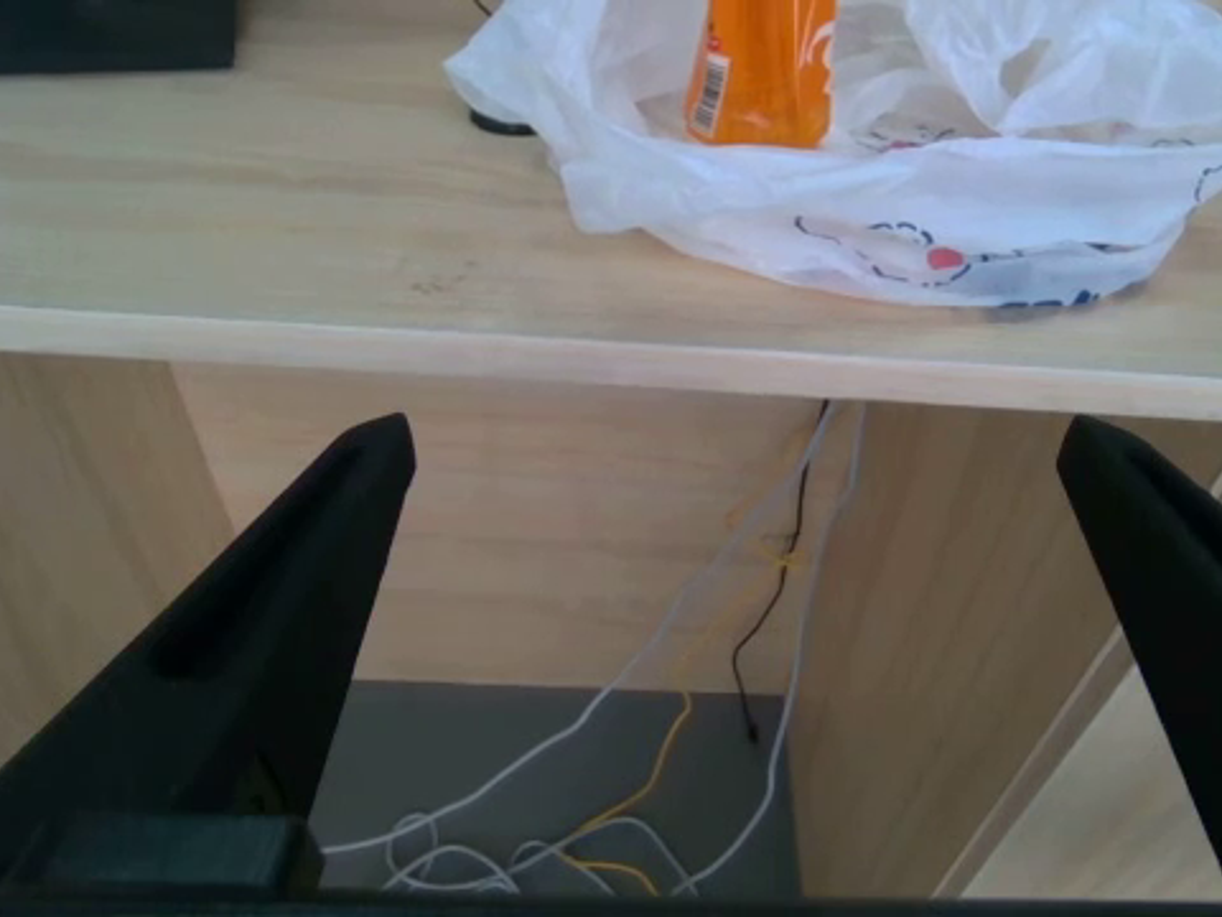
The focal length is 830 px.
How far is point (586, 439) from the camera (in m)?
0.90
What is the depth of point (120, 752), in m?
0.07
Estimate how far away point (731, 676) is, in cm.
116.9
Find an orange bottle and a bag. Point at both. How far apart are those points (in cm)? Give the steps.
Orange bottle: at (759, 92), depth ≈ 35.2 cm
Bag: at (933, 217), depth ≈ 29.2 cm
Offset across the image ≈ 9.1 cm
Depth offset = 35.2 - 29.2 = 6.0 cm
Straight-line distance = sqrt(offset across the image^2 + depth offset^2) = sqrt(9.1^2 + 6.0^2) = 10.9 cm
